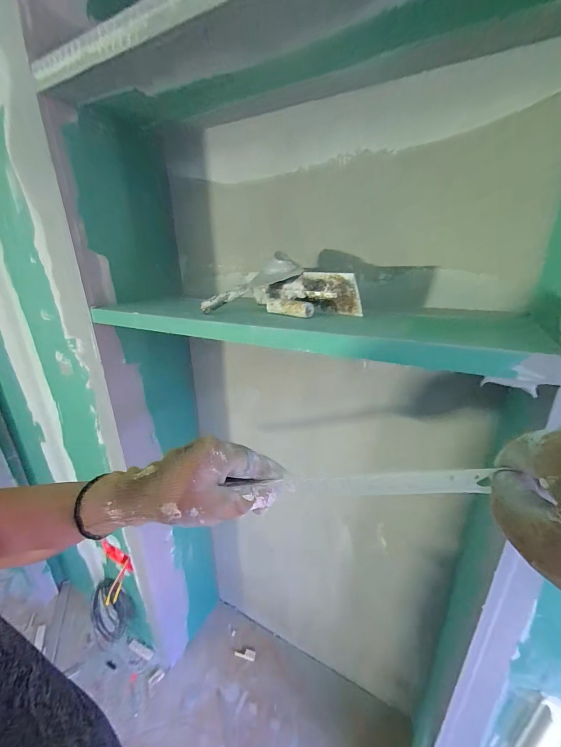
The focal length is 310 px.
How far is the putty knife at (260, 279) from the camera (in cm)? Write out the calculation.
Opposite edges: (200, 306), (300, 266)
Real size across the line of sight ≈ 22.6 cm
Size in the image = sqrt((300 - 200)^2 + (306 - 266)^2) = 108 px
Depth = focal length * real size / size in the image = 310 * 22.6 / 108 = 64.9 cm
